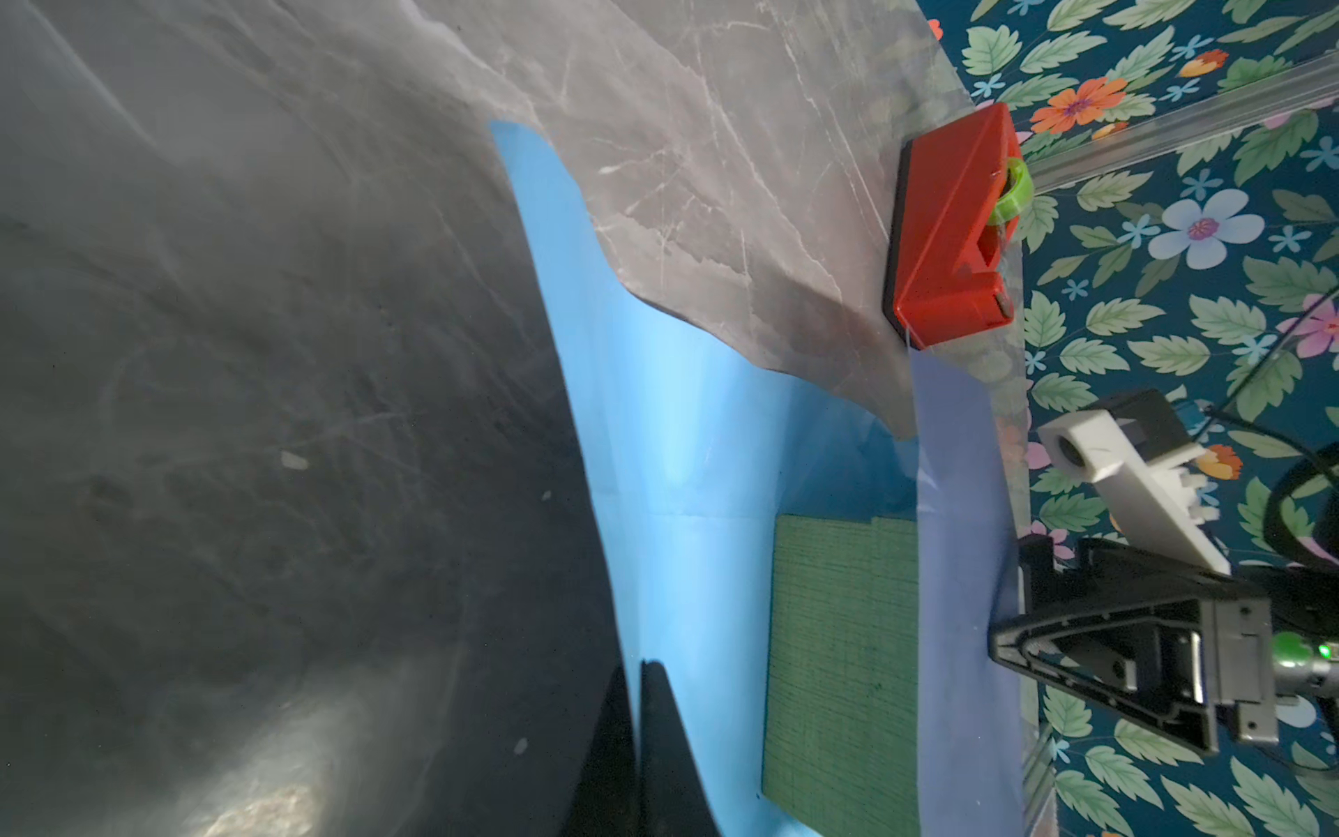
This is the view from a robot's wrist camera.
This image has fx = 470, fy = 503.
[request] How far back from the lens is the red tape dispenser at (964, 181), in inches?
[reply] Its depth is about 13.0 in.
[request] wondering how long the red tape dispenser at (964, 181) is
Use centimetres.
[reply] Probably 15.8 cm.
